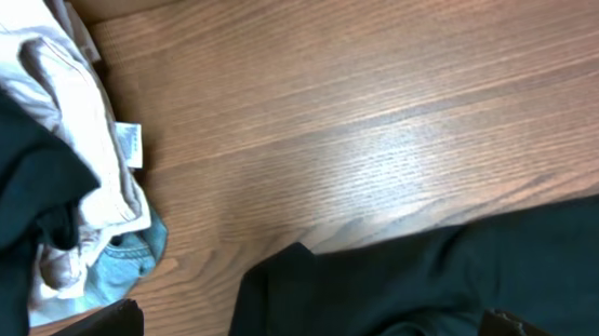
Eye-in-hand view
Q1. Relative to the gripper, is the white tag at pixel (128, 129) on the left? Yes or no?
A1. yes

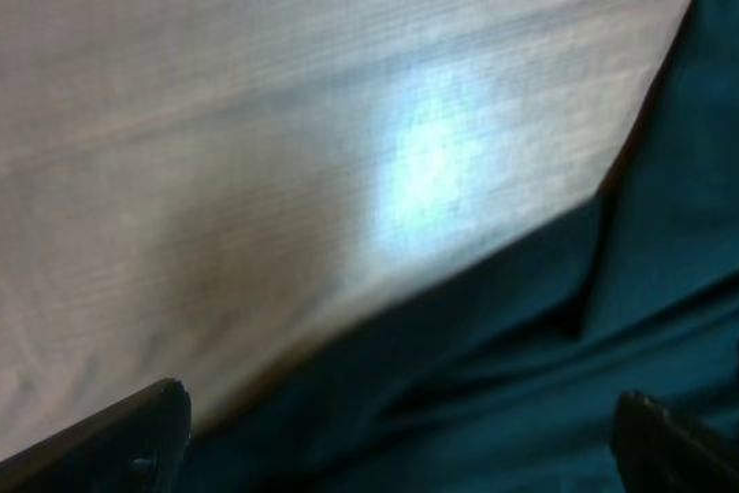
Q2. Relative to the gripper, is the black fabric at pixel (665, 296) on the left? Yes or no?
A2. no

